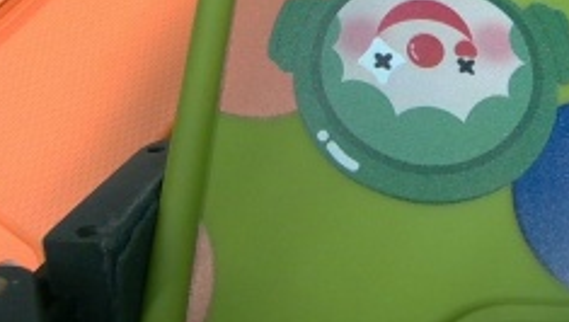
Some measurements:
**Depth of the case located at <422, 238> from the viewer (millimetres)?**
65 mm or so.

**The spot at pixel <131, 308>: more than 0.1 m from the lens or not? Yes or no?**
No

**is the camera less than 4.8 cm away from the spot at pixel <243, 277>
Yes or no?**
No

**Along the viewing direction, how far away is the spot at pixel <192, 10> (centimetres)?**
Its depth is about 17.7 cm.

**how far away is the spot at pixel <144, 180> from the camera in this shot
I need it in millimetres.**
I'd estimate 74 mm.

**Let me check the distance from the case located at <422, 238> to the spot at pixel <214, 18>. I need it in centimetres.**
Approximately 4.3 cm.

